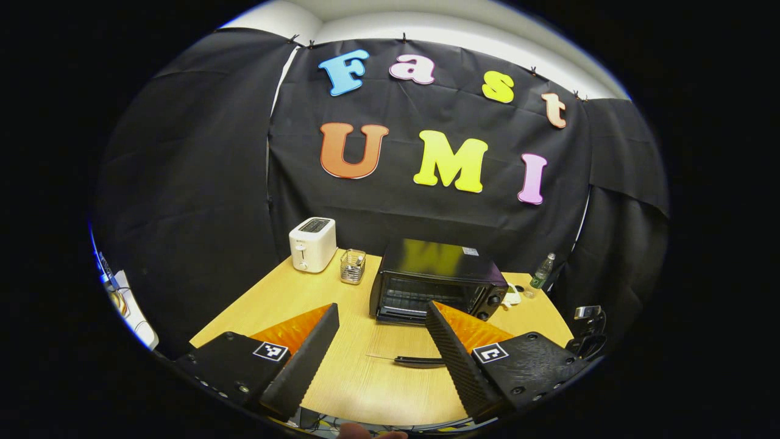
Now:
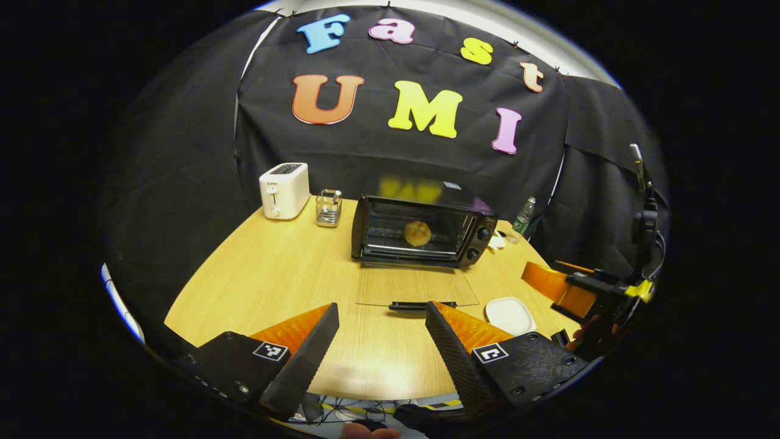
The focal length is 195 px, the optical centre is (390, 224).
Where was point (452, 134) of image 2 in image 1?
[478, 188]
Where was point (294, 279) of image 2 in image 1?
hidden
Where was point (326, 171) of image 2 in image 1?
[353, 226]
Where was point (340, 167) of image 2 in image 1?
[366, 223]
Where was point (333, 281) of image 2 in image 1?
[350, 334]
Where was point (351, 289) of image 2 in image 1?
[364, 342]
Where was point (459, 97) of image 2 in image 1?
[484, 146]
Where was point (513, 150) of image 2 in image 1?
[539, 200]
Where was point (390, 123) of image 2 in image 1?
[415, 179]
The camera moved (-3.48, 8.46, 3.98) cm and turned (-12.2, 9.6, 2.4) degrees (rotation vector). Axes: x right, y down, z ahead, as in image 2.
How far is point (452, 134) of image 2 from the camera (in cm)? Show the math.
In image 1: (478, 188)
Lens distortion: too large to triangulate
Estimated depth: about 77.2 cm
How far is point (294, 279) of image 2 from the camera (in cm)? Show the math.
In image 1: hidden, so can't triangulate
Estimated depth: about 36.1 cm
